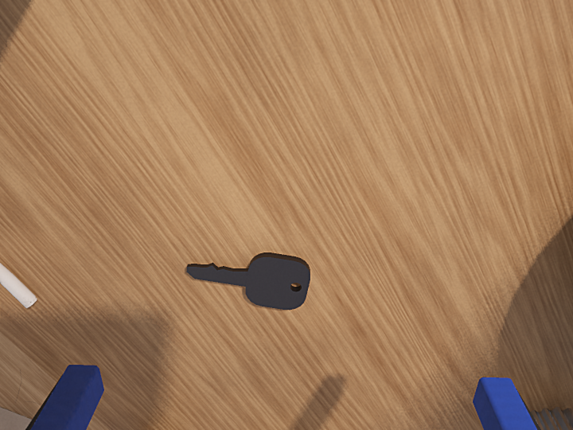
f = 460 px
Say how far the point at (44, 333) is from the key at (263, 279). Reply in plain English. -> 0.093 m
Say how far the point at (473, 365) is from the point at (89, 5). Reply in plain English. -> 0.180 m
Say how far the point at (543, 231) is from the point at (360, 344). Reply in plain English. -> 0.076 m
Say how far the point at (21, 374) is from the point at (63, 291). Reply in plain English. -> 0.054 m
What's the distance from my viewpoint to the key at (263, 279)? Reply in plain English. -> Looks like 0.162 m.
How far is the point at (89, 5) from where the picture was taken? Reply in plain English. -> Depth: 0.124 m.
